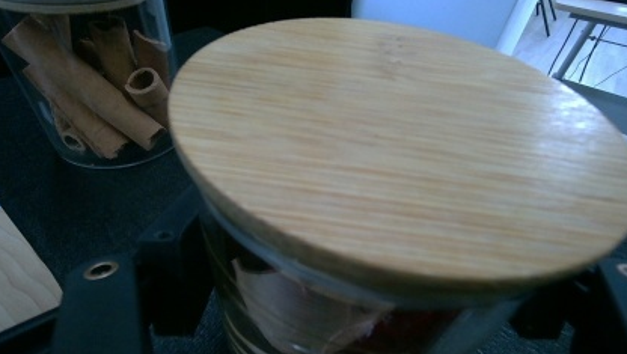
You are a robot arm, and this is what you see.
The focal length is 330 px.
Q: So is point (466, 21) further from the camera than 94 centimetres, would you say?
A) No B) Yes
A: B
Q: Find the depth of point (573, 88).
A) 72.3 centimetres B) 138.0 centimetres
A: B
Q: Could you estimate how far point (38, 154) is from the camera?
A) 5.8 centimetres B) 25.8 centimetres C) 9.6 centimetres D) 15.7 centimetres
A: D
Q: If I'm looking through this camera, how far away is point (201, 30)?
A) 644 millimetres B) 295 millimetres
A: B
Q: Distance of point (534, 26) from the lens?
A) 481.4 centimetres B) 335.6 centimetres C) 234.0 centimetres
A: B
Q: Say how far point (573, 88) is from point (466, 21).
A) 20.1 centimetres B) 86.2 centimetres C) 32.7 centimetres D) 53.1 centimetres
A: D
